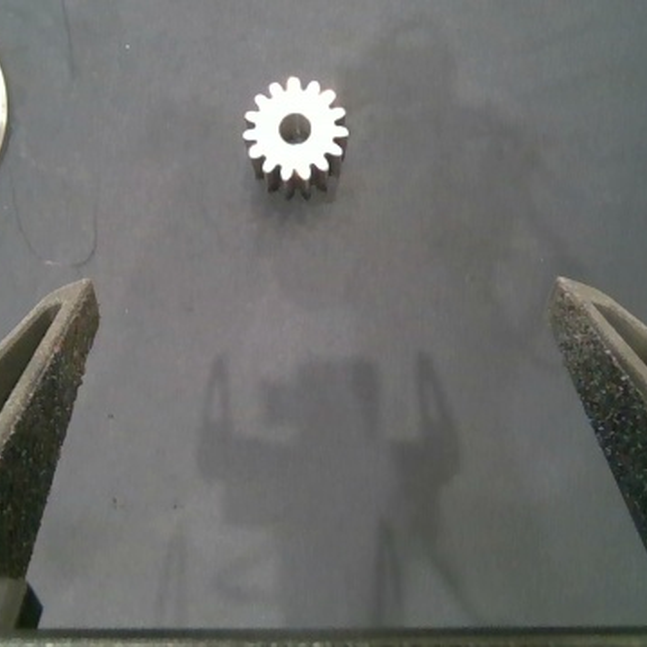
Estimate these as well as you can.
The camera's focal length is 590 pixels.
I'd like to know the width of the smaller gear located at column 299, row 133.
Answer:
Maybe 5 cm.
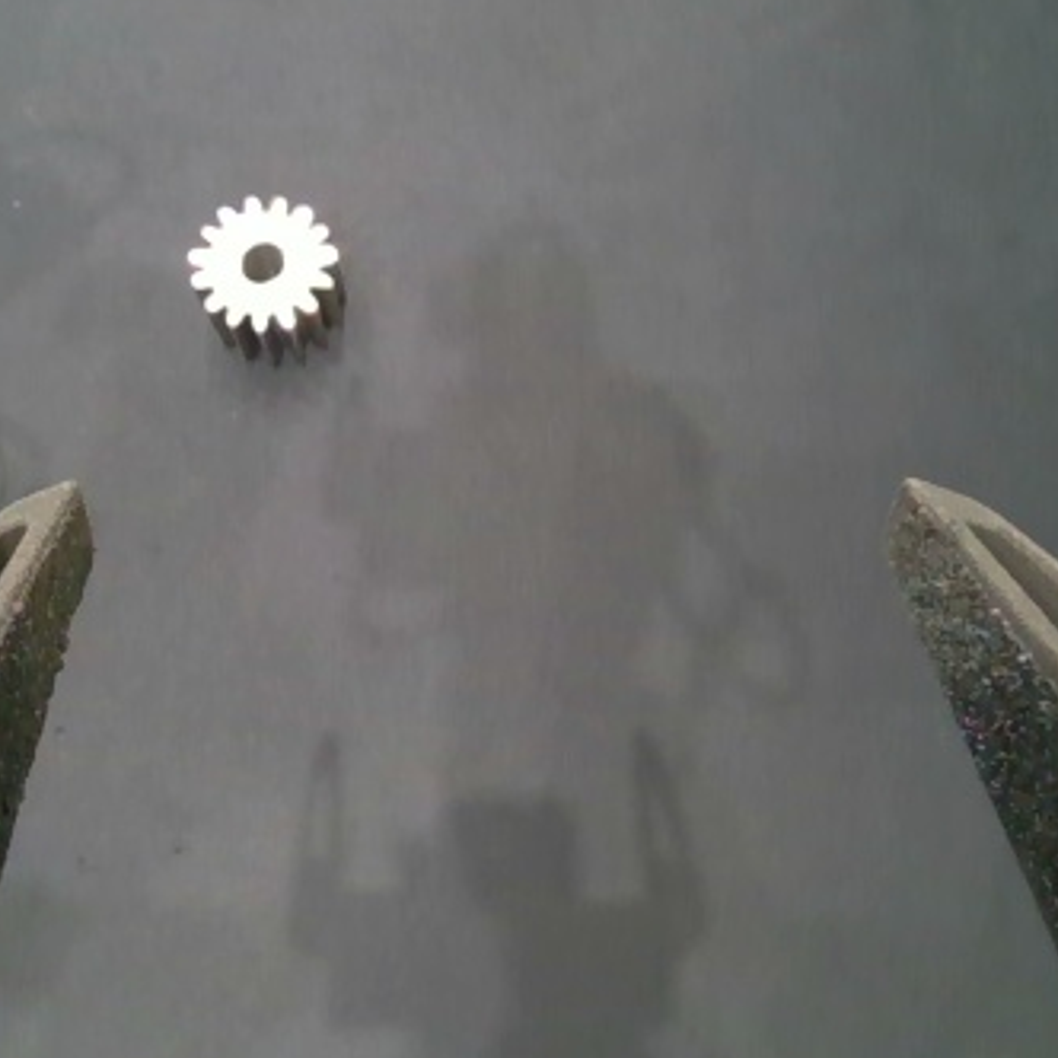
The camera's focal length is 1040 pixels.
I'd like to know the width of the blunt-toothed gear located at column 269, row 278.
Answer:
Maybe 5 cm.
